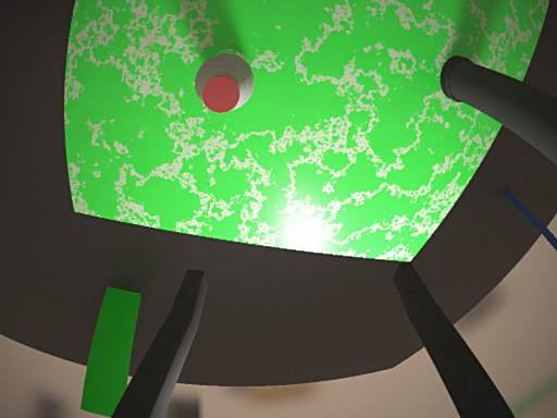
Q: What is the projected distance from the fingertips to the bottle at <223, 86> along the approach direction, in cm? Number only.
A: 13.4
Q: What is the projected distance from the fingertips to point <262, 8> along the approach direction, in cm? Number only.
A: 31.1
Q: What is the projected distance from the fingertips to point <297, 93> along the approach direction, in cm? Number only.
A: 32.9
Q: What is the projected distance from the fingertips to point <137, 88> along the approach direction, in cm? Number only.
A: 29.5
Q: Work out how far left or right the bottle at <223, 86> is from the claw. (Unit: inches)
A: left: 2.0
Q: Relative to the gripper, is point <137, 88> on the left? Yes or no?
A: yes
